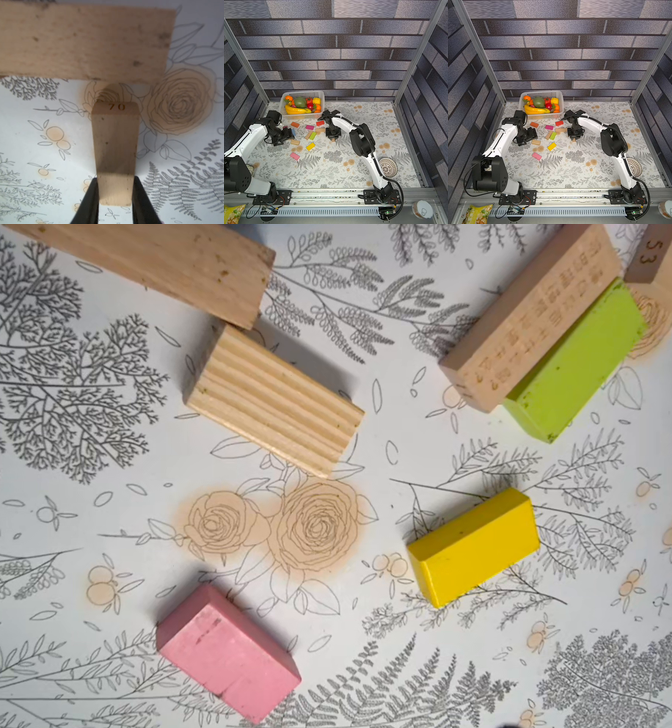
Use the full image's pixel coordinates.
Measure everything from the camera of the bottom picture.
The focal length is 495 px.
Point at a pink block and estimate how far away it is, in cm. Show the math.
Pixel: (229, 654)
Edges: (175, 607), (281, 701)
Size in pixels = √((281 - 175)² + (701 - 607)²) = 142 px
True size ≈ 6.3 cm
Depth = focal length · true size / size in pixels = 495 · 6.3 / 142 = 22.0 cm
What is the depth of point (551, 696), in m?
0.293
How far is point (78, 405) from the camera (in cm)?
16.9
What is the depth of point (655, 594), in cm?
29.0
